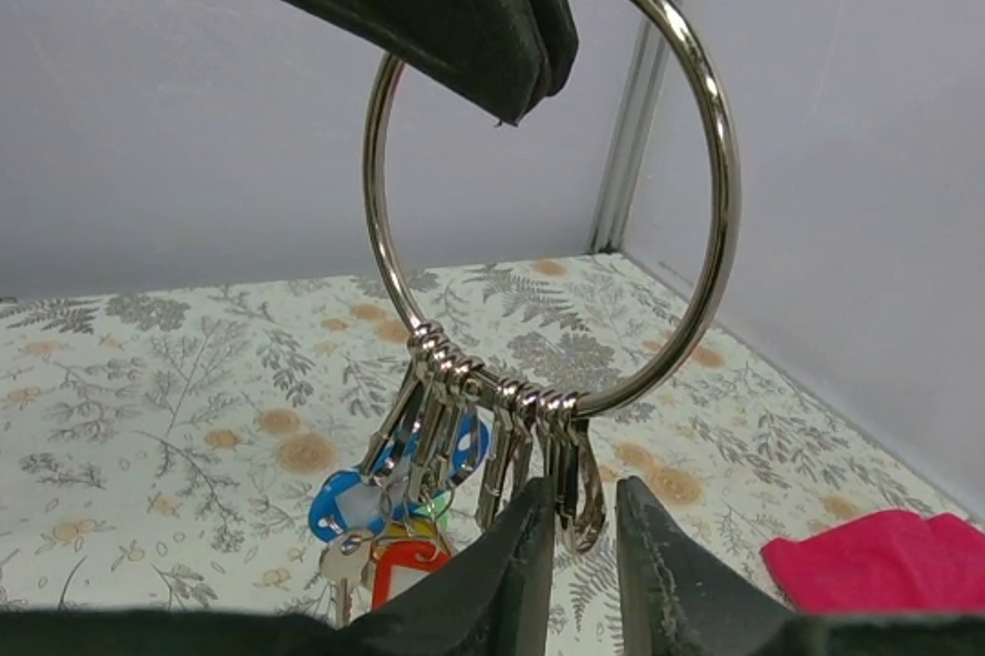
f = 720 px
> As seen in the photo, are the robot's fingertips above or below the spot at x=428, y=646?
above
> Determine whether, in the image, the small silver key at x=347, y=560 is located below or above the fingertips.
below
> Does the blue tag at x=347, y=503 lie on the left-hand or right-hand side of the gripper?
left
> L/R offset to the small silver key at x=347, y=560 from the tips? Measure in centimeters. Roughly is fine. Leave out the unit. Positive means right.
-6
